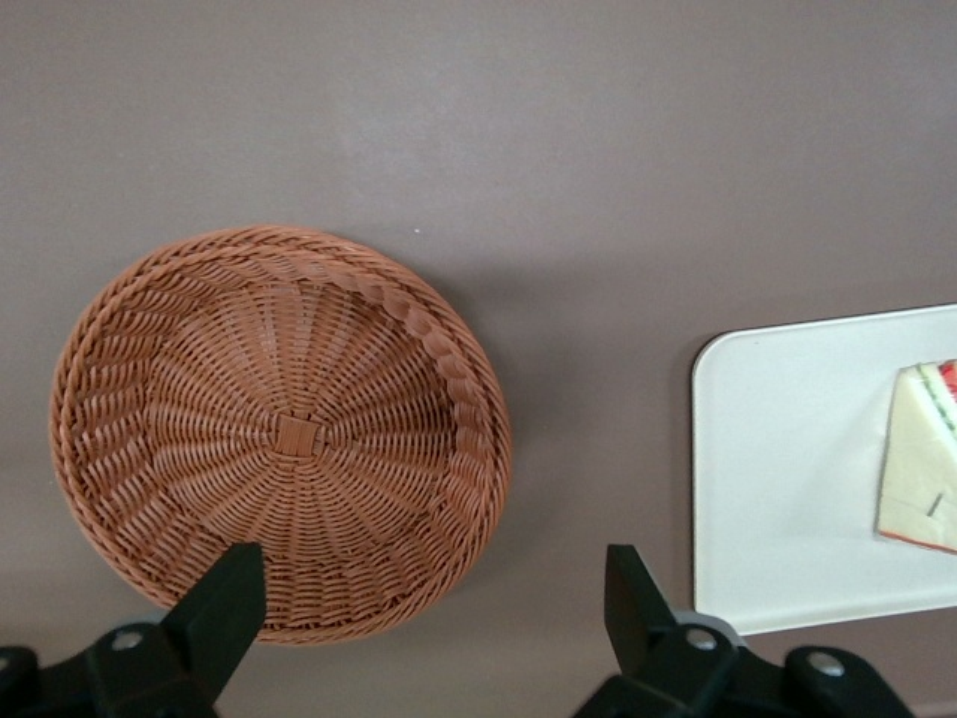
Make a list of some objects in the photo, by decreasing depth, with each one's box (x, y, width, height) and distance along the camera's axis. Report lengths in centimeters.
white tray: [692, 305, 265, 329], 44.8 cm
brown wicker basket: [51, 226, 460, 417], 40.5 cm

